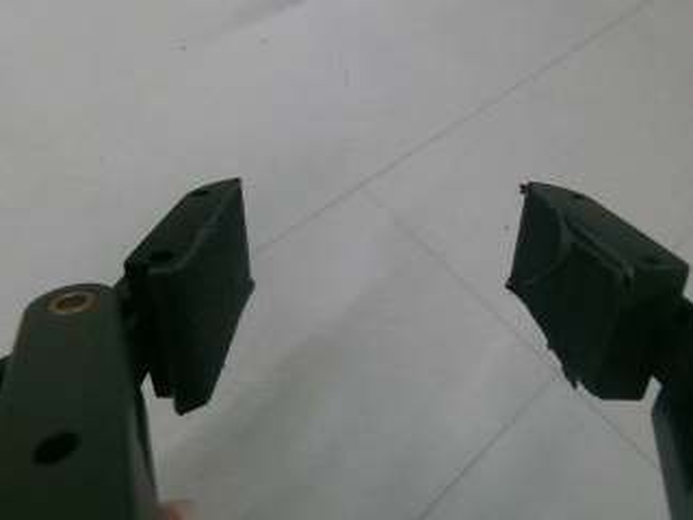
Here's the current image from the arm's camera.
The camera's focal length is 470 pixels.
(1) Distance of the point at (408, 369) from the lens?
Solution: The estimated depth of the point at (408, 369) from the camera is 14.5 centimeters.
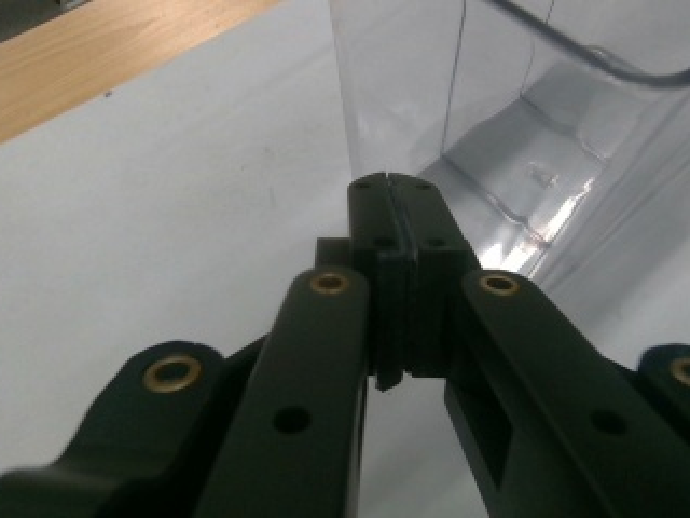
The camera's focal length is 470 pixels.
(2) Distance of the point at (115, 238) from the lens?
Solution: The estimated depth of the point at (115, 238) from the camera is 16.5 centimeters.
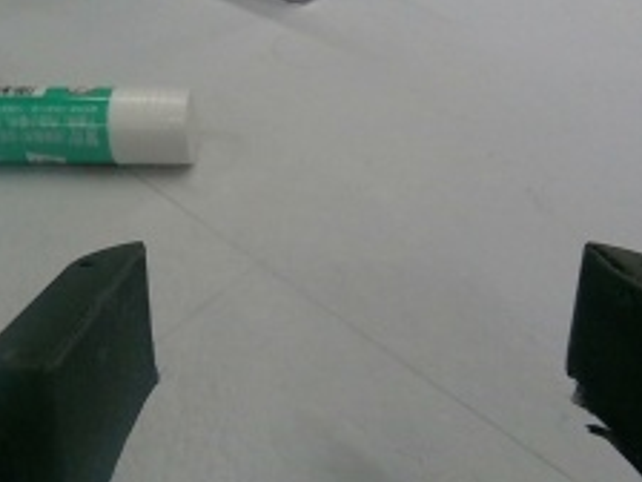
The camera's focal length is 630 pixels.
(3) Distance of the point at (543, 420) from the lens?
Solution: The estimated depth of the point at (543, 420) from the camera is 15.7 centimeters.
